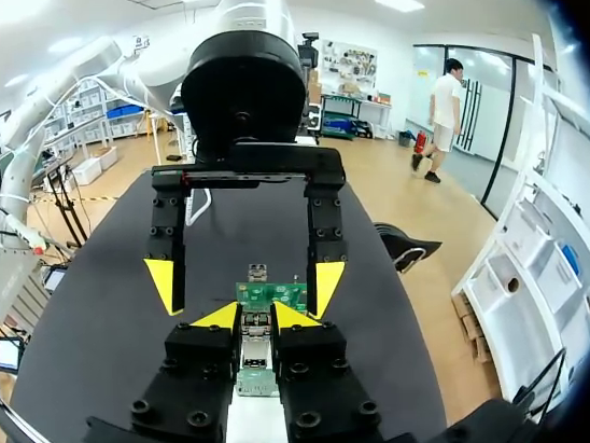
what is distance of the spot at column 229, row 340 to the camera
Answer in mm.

about 73mm

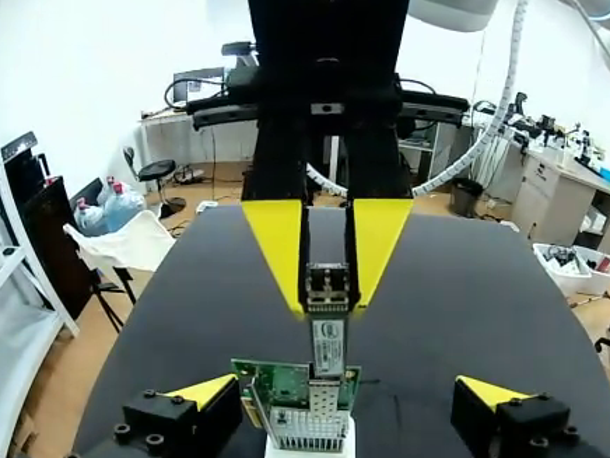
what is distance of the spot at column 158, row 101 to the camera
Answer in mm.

about 2554mm

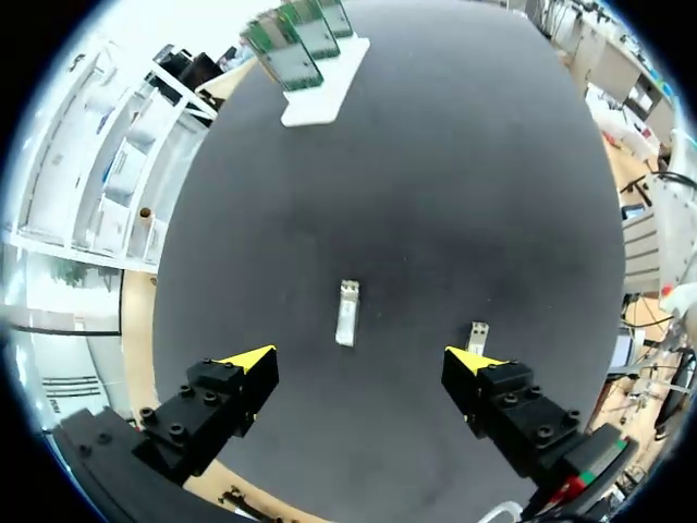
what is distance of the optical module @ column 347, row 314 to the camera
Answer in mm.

about 191mm

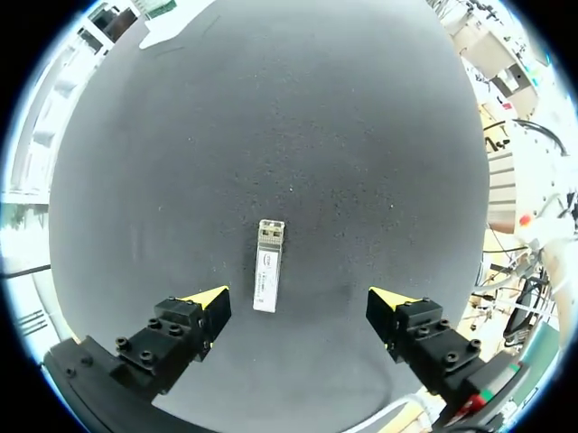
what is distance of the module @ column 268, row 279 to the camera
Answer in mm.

about 106mm

